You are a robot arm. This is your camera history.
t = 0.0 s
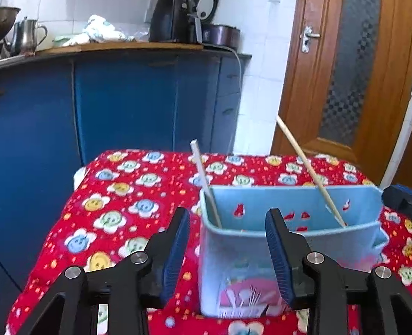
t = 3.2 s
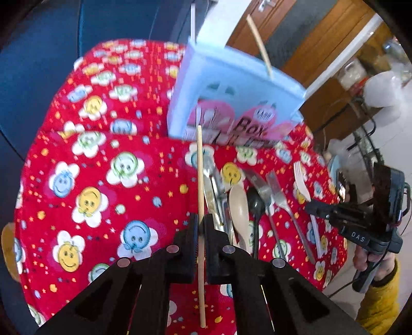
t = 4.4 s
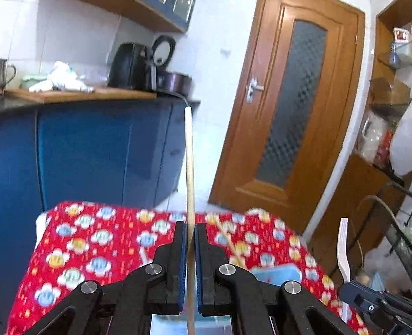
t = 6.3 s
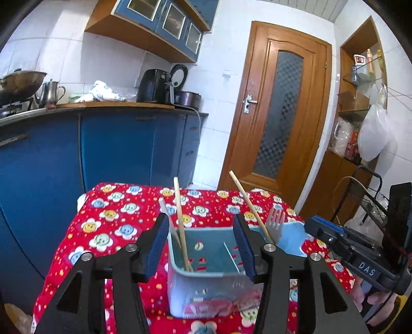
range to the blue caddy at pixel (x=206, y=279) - 10.8 cm.
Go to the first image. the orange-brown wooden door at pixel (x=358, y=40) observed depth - 102.5 cm.
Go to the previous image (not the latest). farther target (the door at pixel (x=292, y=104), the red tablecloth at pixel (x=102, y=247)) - The door.
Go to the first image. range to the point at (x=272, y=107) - 150.3 cm.
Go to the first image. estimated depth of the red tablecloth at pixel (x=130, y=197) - 32.7 cm.
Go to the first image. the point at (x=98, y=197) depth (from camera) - 31.2 cm.
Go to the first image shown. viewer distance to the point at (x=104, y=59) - 55.8 cm.
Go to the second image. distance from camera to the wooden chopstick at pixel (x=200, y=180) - 12.9 cm.
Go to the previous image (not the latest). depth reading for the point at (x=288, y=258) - 40.7 cm.
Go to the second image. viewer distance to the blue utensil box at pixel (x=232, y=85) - 13.3 cm.
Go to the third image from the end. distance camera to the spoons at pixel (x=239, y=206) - 17.1 cm.
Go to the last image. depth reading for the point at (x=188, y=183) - 169.0 cm.
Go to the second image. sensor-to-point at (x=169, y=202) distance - 15.3 cm.
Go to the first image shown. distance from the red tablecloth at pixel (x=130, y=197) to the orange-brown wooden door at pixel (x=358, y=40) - 149.3 cm.
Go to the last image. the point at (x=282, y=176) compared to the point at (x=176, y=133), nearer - The point at (x=176, y=133).
